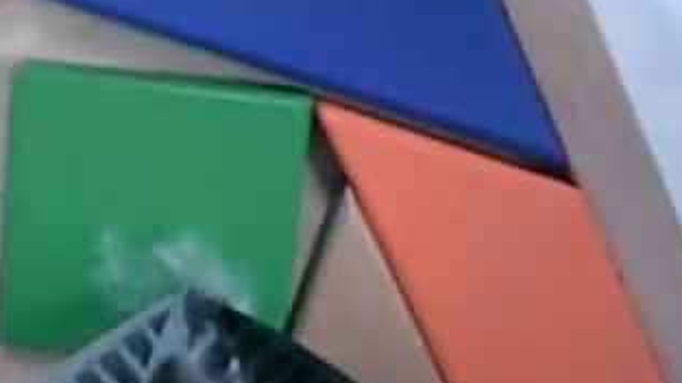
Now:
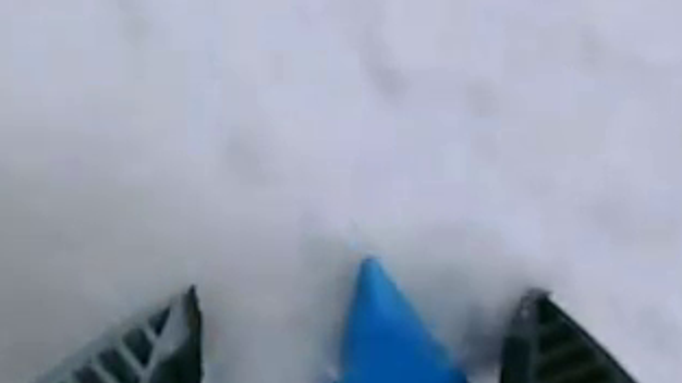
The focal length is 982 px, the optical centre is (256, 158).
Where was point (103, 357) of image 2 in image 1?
on the gripper
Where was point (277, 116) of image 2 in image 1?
out of view
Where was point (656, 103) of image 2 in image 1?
out of view
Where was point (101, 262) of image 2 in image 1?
out of view
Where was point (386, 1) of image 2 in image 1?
out of view
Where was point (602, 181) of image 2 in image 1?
out of view
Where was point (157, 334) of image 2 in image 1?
on the gripper
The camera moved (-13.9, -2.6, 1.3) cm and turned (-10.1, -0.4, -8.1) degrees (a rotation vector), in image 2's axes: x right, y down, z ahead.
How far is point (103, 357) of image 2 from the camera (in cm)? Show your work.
Same point in image 1: it moves with the camera, so can't triangulate
Depth by eye ≈ 10.6 cm
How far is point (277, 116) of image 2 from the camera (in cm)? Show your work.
Same point in image 1: out of view, so can't triangulate
Depth by eye ≈ 10.9 cm
